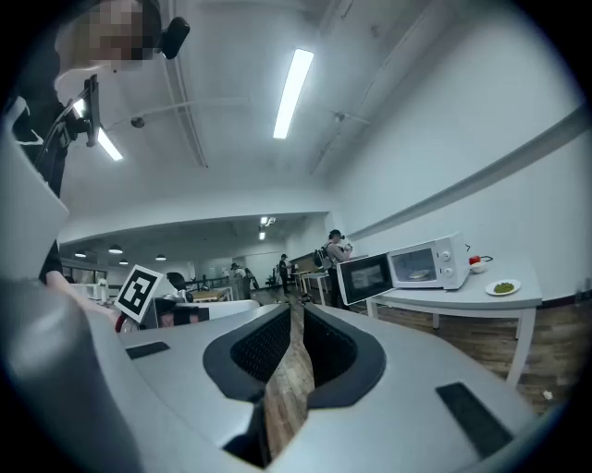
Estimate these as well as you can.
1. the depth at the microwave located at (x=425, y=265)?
0.59 m
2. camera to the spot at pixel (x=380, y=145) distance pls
1.74 m
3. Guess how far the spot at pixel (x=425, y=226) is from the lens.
1.42 m
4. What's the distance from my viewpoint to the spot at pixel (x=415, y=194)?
1.42 m
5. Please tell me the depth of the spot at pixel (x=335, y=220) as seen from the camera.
3.03 m
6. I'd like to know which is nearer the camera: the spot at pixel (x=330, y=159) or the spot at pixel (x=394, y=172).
the spot at pixel (x=394, y=172)
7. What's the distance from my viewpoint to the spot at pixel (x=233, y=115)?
1.59 m
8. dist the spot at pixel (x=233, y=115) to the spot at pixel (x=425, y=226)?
3.10 m
